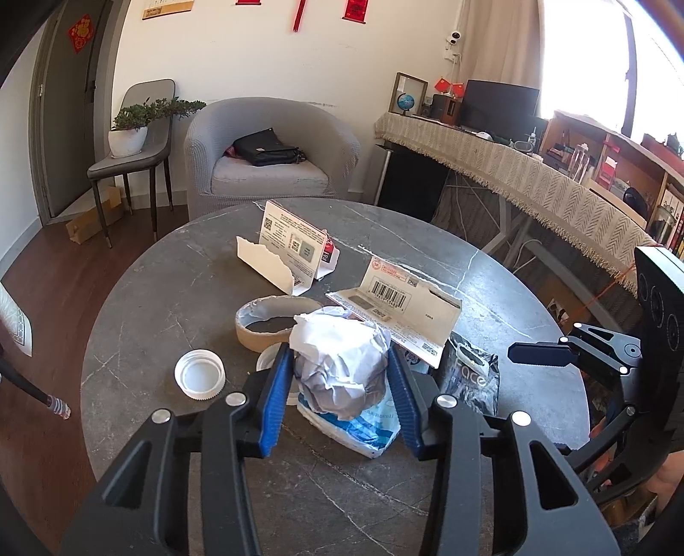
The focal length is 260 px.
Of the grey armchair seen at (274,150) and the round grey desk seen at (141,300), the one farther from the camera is the grey armchair.
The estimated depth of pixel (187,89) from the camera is 97.2 cm.
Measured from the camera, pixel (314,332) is 11.3 cm away.
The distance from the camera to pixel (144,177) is 120.1 cm.
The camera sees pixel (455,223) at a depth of 156.9 cm.
